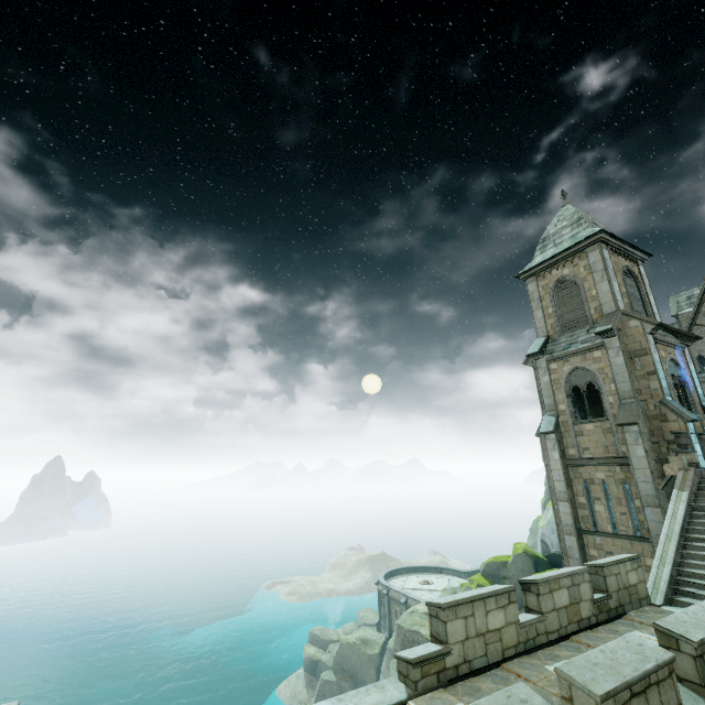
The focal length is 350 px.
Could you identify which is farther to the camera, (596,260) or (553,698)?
(596,260)

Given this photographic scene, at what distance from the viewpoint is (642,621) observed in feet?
32.7

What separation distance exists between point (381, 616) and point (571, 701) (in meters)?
49.6

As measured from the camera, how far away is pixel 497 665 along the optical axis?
7.91 meters

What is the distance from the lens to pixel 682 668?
622cm

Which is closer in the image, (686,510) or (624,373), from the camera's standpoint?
(686,510)

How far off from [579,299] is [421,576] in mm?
45043

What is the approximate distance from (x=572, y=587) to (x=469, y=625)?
3952mm

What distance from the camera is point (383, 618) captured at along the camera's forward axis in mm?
44094

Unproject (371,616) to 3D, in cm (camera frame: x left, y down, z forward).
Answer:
(-295, 4044, 5403)

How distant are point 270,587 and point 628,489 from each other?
84.0 meters

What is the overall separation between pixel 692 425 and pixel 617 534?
6283 mm

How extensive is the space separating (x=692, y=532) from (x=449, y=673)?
11.7m

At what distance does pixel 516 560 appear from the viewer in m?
26.1

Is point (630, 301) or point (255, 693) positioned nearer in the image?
point (630, 301)

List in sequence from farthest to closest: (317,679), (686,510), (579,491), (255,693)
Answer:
(255,693) > (317,679) > (579,491) > (686,510)

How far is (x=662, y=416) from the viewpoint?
17000 mm

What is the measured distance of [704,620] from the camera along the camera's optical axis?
684 cm

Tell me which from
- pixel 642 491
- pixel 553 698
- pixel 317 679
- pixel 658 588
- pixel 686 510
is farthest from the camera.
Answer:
pixel 317 679

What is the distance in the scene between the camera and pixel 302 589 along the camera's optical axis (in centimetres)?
7519

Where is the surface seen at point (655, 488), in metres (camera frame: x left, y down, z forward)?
(-13.68, 6.13, 15.89)

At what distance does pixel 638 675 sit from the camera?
5.20m

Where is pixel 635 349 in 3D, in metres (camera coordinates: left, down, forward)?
(-14.73, -0.14, 18.38)
